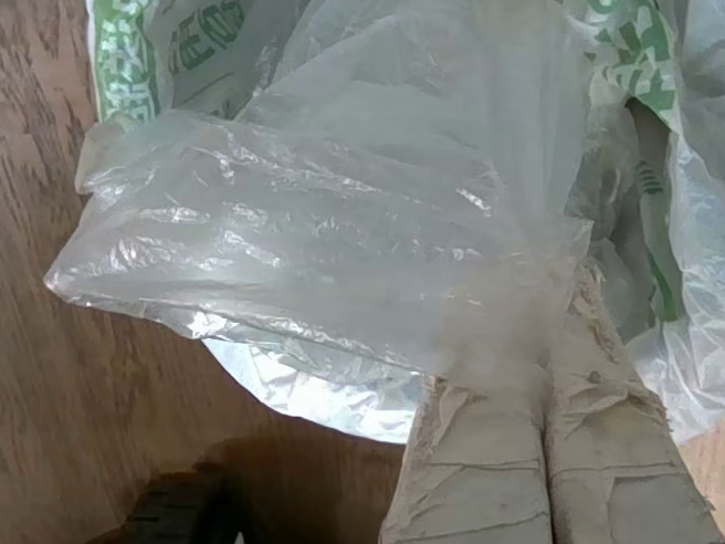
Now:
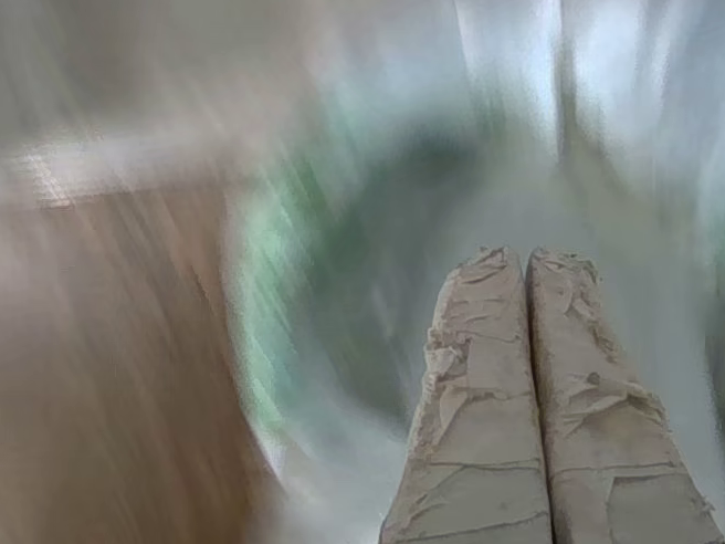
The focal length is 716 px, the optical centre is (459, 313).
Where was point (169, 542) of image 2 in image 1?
[57, 403]
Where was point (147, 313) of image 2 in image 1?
[17, 151]
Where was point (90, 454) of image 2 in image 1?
out of view
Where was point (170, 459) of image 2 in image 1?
[53, 314]
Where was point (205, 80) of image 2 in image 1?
out of view
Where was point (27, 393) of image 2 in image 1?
out of view
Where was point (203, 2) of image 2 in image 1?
out of view
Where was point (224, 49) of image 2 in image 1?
out of view
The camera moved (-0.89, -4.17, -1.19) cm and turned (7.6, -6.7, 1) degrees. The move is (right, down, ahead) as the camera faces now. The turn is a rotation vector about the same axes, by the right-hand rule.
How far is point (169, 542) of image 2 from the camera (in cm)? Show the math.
Match in image 1: (57, 403)
Lens distortion: small
Without the rotation = (57, 403) rotated by (-7.6, 6.7, -1) degrees = (155, 500)
Parallax in y = 500 - 542 = -42 px
Pixels from centre = 500 - 313 = 187 px
Depth = (focal length · move down - pixels from centre · move ahead) / parallax = (716 · (-4.17) - 187 · (-1.19)) / (-42) = (-2985.72 - (-222.53)) / (-42) = -2763.19 / (-42) = 65.8 cm
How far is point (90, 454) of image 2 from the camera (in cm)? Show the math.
Match in image 1: out of view, so can't triangulate
Depth by eye ≈ 63.2 cm
